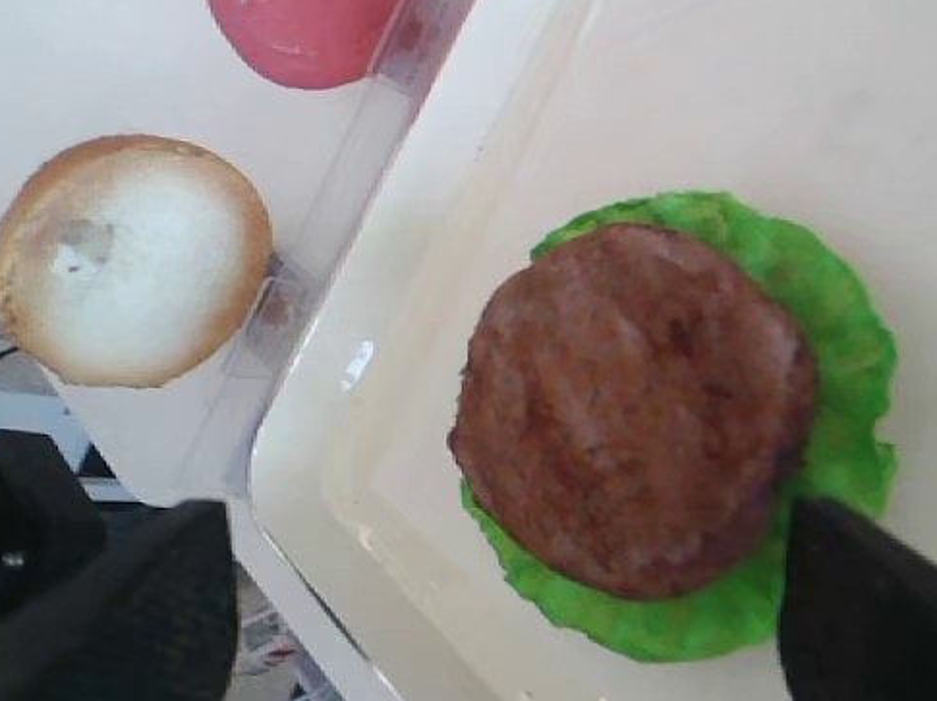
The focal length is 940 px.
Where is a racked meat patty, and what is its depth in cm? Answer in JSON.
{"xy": [623, 420], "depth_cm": 21.9}
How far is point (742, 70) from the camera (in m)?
0.260
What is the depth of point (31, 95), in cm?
53.4
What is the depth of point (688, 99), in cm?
27.0
